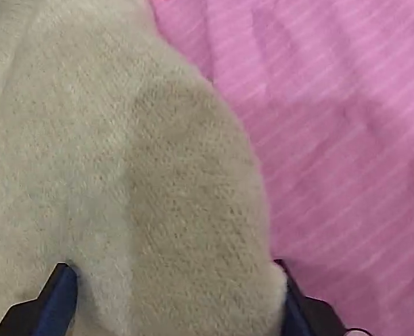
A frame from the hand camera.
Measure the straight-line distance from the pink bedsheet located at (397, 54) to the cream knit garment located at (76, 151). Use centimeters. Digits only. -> 12.8
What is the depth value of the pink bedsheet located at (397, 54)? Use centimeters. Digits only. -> 11.7
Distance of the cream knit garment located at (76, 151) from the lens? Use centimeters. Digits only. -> 12.7
